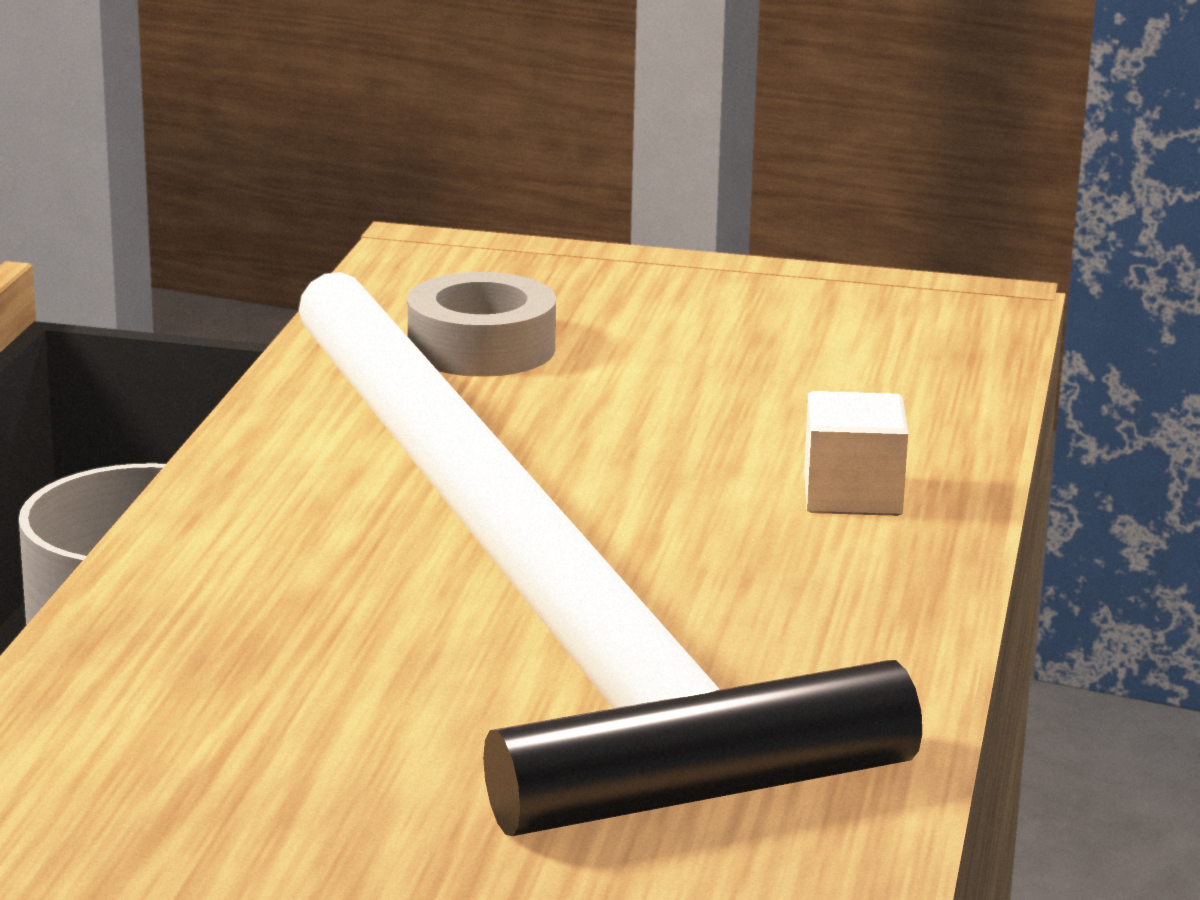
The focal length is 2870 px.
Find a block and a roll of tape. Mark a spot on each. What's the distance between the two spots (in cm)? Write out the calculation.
Block: pixel (855, 453), depth: about 87.9 cm
Roll of tape: pixel (482, 323), depth: about 97.9 cm
Offset across the image: about 12.6 cm
Depth offset = 97.9 - 87.9 = 10.0 cm
Total distance = sqrt(offset across the image^2 + depth offset^2) = sqrt(12.6^2 + 10.0^2) = 16.1 cm
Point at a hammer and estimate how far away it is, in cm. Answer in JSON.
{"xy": [602, 627], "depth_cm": 76.7}
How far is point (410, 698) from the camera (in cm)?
77.6
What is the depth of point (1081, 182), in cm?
321.1
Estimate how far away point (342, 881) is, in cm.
69.3
